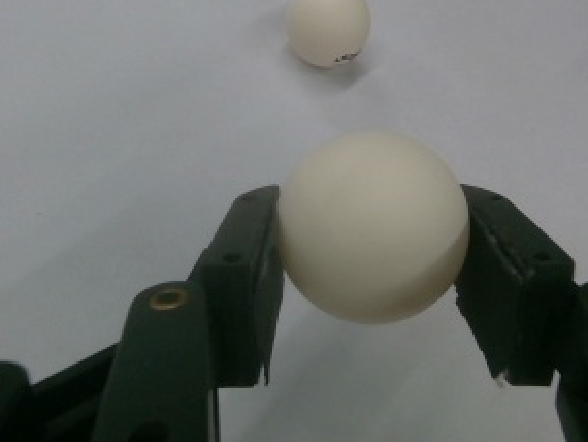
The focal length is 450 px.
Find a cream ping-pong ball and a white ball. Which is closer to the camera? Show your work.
Cream ping-pong ball: pixel (374, 209), depth ~ 6.7 cm
White ball: pixel (329, 13), depth ~ 19.6 cm
Compare the depths: 6.7 < 19.6
Answer: cream ping-pong ball
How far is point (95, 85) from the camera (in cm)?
19.3
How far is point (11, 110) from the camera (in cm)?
17.9
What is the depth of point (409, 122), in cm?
21.9
